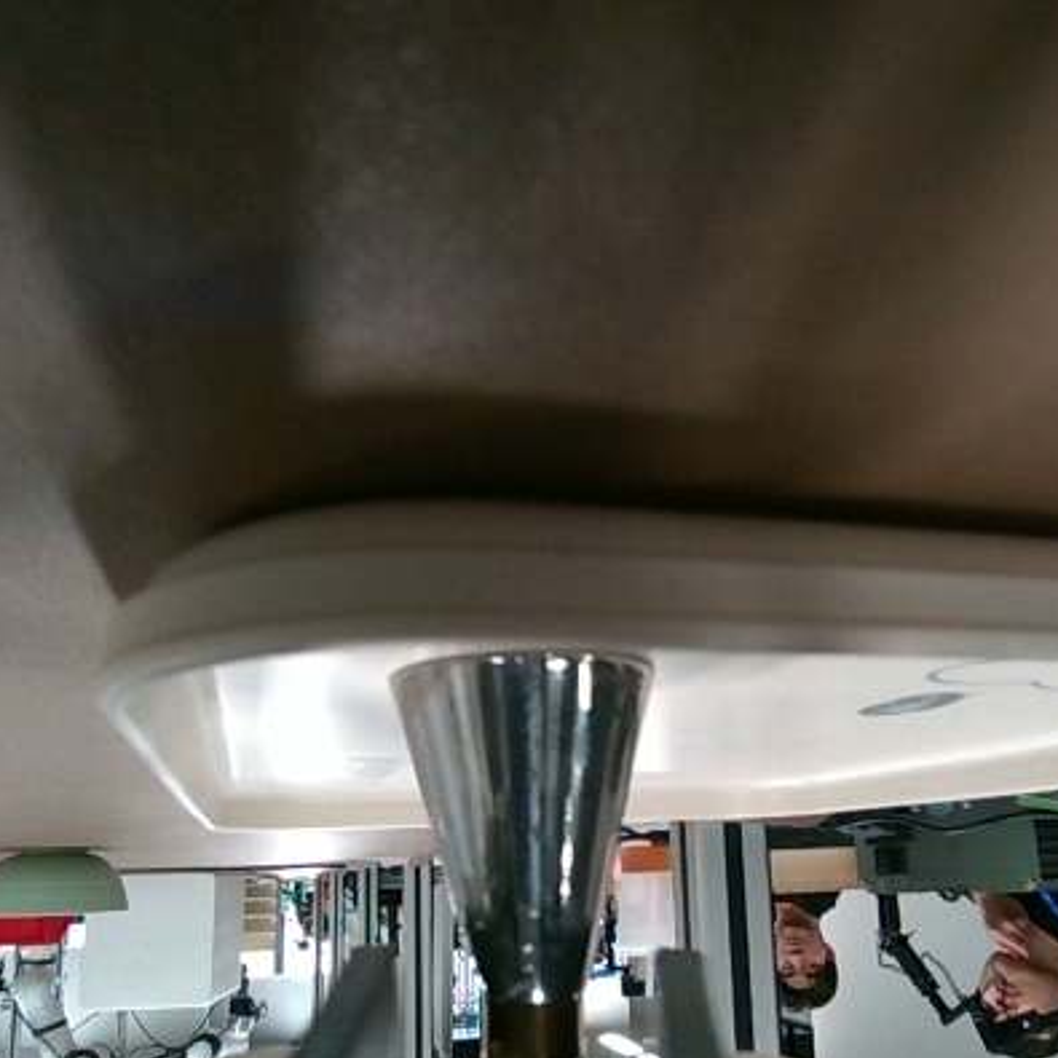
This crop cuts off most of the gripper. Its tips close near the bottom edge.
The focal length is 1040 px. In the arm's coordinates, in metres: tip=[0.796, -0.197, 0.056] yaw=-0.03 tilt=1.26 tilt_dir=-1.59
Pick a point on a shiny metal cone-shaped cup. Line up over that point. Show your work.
Shiny metal cone-shaped cup: pixel (520, 737)
Spot straight below the gripper: (505, 686)
Gap right in the picture ≈ 0.006 m
Gap up in the picture ≈ 0.063 m (as if seen from straight overhead; perspective puts the point's pixel below the landing spot)
Picture right, in the arm's axes = (cos(yaw), sin(yaw)) = (cos(-0.03), sin(-0.03)) = (1.000, -0.030)
Picture up, in the arm's axes = (-sin(yaw), cos(yaw)) = (0.030, 1.000)
Move = gap right × picture right + gap up × picture up = 0.006 × (1.000, -0.030) + 0.063 × (0.030, 1.000) = (0.008, 0.063) m
Goal = tip + move = (0.796, -0.197) + (0.008, 0.063) = (0.804, -0.134) m
Length of the move = √(0.008² + 0.063²) = 0.064 m
Lined up before the move (within 0.02 m)? 0.064 ≥ 0.02, so no
